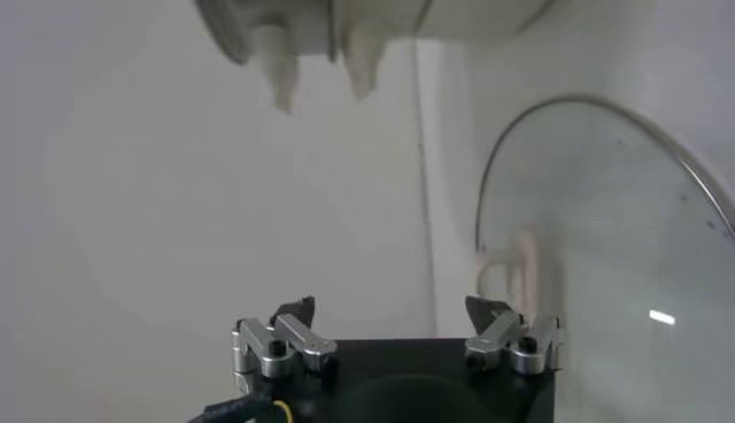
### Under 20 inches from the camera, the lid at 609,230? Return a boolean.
true

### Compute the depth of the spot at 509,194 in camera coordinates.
13.5 inches

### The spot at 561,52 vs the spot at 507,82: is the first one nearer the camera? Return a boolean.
true

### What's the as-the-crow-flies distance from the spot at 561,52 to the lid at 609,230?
4.7 inches

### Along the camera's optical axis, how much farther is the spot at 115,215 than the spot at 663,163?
15.5 inches

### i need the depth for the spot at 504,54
12.6 inches

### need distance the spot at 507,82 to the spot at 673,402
9.8 inches

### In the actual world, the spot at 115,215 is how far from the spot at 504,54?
23.2 inches

